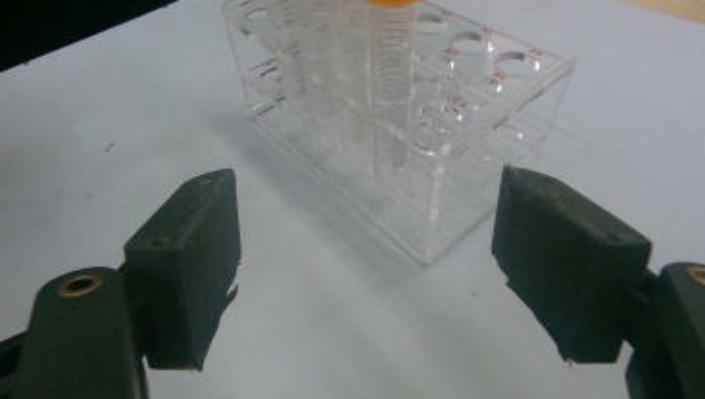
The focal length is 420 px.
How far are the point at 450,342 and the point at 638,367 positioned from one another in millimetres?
108

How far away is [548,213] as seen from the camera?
0.084 meters

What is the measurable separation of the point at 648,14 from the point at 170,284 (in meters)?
0.385

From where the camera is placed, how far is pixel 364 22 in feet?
0.488

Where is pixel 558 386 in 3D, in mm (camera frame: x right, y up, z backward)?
(78, -71, -161)

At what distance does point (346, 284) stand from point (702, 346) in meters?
0.146

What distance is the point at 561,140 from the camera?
242 mm

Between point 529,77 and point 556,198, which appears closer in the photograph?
point 556,198

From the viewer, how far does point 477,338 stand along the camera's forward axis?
17.4 centimetres

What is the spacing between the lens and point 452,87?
0.166 meters

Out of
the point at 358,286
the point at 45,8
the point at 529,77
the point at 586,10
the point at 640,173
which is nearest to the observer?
the point at 529,77

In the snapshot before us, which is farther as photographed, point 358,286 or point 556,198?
point 358,286

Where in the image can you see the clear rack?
(431, 106)

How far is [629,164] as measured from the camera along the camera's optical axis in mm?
228

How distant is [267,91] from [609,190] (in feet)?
0.631

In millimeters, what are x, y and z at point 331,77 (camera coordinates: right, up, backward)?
(-9, 53, -181)

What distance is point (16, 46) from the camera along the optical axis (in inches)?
16.17

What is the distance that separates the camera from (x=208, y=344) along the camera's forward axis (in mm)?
80
